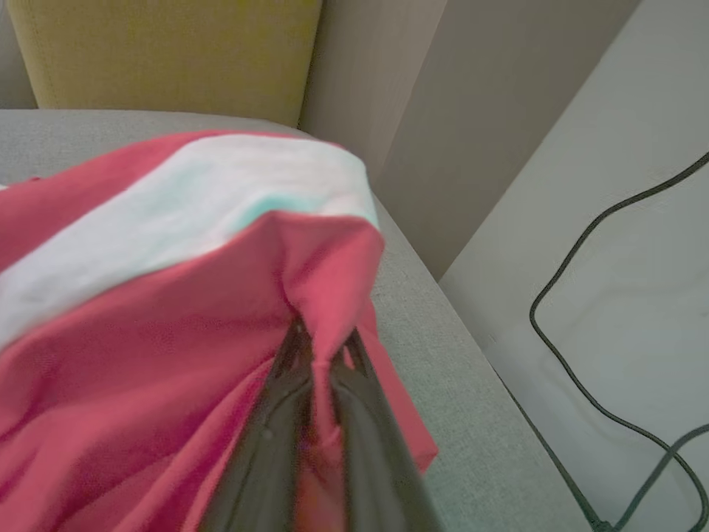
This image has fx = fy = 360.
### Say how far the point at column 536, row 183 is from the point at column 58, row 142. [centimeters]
Straight line: 50.7 centimeters.

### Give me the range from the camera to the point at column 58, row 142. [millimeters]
240 millimeters or so.

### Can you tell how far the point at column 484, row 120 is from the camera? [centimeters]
Somewhere near 41.3 centimeters.

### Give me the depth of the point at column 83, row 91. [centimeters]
34.6 centimeters, roughly.

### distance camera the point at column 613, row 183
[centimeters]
Looks like 42.2 centimeters.

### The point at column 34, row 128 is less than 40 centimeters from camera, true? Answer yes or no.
yes

